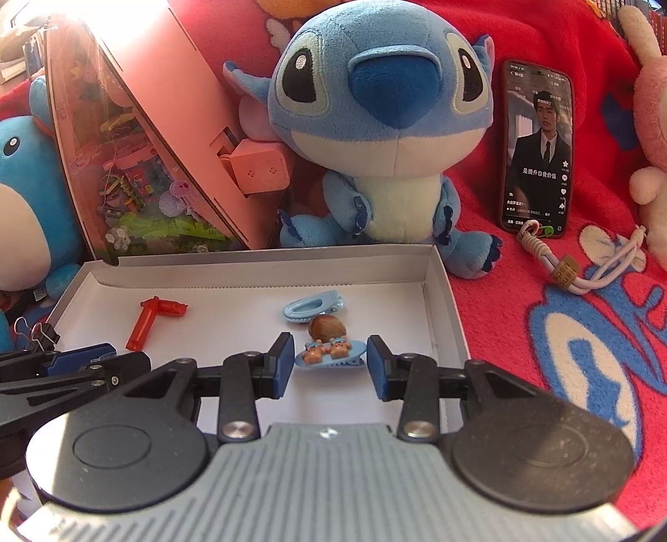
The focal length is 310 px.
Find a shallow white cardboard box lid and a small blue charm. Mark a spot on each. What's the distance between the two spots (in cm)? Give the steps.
Shallow white cardboard box lid: pixel (394, 290), depth ≈ 20.9 cm
Small blue charm: pixel (302, 311), depth ≈ 19.3 cm
Offset in the image plane ≈ 6.3 cm
Depth offset = 20.9 − 19.3 = 1.6 cm
Straight-line distance = √(offset in the image plane² + depth offset²) = √(6.3² + 1.6²) = 6.5 cm
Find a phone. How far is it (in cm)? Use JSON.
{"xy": [538, 166], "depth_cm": 22.6}
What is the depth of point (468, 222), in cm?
25.5
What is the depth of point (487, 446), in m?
0.05
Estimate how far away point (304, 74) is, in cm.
14.5
